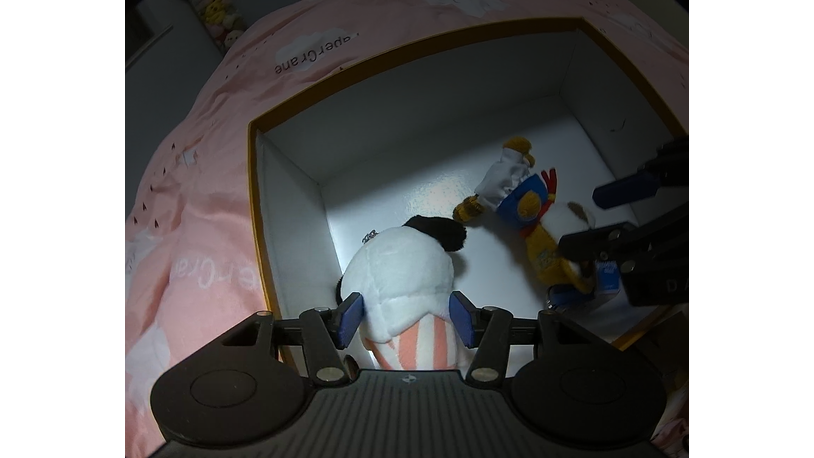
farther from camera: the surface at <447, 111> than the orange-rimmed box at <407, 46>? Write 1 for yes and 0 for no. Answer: 1
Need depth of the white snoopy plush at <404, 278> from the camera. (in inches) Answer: 5.5 inches
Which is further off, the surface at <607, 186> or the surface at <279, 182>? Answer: the surface at <279, 182>
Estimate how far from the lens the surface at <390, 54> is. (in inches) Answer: 6.1 inches
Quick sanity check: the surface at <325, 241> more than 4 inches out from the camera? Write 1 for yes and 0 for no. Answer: 1
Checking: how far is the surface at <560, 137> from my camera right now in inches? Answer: 9.1 inches
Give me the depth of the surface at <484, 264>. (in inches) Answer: 8.3 inches
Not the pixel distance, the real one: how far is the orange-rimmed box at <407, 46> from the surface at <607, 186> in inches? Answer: 6.8 inches
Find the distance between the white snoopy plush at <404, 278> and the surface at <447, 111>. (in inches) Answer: 7.0 inches
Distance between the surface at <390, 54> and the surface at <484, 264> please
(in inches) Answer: 7.1 inches
